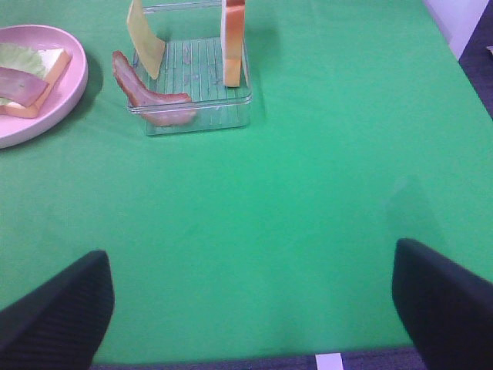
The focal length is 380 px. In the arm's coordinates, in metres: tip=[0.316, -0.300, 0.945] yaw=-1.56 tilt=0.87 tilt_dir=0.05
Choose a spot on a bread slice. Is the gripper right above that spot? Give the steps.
Bread slice: pixel (233, 13)
Where the gripper would land: (251, 339)
Error right in the image ≈ -0.015 m
Error up in the image ≈ 0.307 m
Image right, in the arm's axes = (cos(yaw), sin(yaw)) = (cos(-1.56), sin(-1.56)) = (0.011, -1.000)
Image up, in the arm's axes = (-sin(yaw), cos(yaw)) = (1.000, 0.011)
Move = error right × image right + error up × image up = -0.015 × (0.011, -1.000) + 0.307 × (1.000, 0.011) = (0.307, 0.018) m
Target = tip + move = (0.316, -0.300) + (0.307, 0.018) = (0.623, -0.282) m
Distance to move = √(0.307² + 0.018²) = 0.308 m
Lined up (within 0.02 m)? 0.308 ≥ 0.02, so no
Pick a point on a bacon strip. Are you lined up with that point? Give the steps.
Bacon strip: pixel (21, 88)
Where the gripper would land: (251, 339)
Error right in the image ≈ -0.262 m
Error up in the image ≈ 0.270 m
Image right, in the arm's axes = (cos(yaw), sin(yaw)) = (cos(-1.56), sin(-1.56)) = (0.011, -1.000)
Image up, in the arm's axes = (-sin(yaw), cos(yaw)) = (1.000, 0.011)
Move = error right × image right + error up × image up = -0.262 × (0.011, -1.000) + 0.270 × (1.000, 0.011) = (0.267, 0.265) m
Target = tip + move = (0.316, -0.300) + (0.267, 0.265) = (0.583, -0.035) m
Distance to move = √(0.267² + 0.265²) = 0.376 m
Lined up (within 0.02 m)? 0.376 ≥ 0.02, so no
